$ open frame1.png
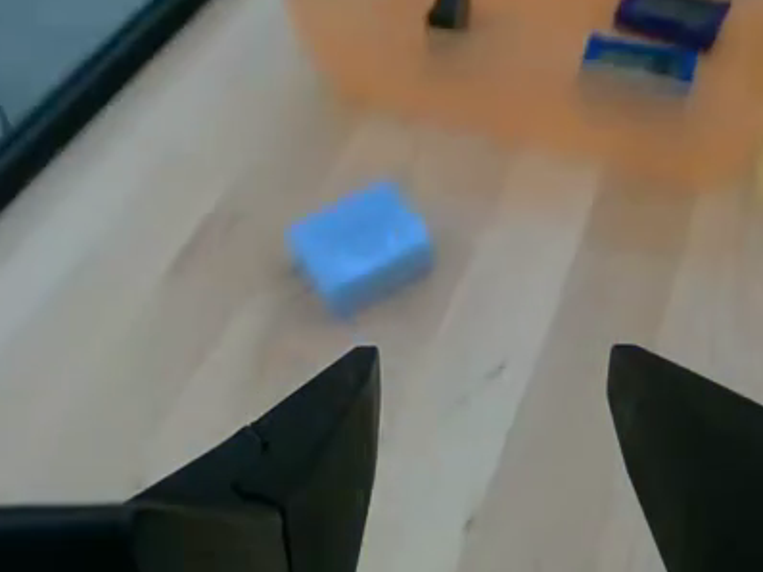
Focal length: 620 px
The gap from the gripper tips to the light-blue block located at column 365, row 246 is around 18 centimeters.
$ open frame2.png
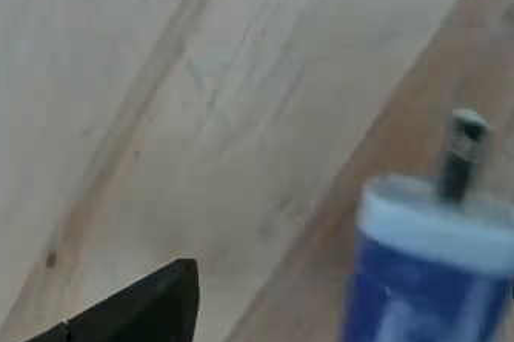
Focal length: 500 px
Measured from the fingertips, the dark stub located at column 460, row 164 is 3 centimeters away.
